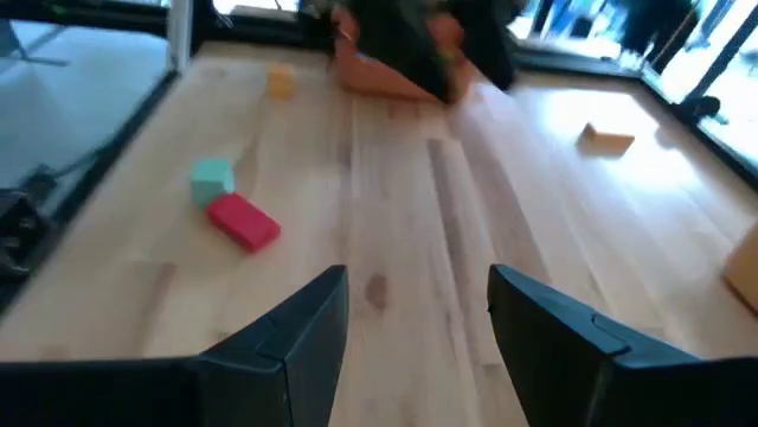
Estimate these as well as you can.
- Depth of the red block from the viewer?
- 31.8 cm.
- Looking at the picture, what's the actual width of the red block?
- 3.2 cm.
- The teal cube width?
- 3.3 cm.
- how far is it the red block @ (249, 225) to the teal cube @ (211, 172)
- 6.2 cm.
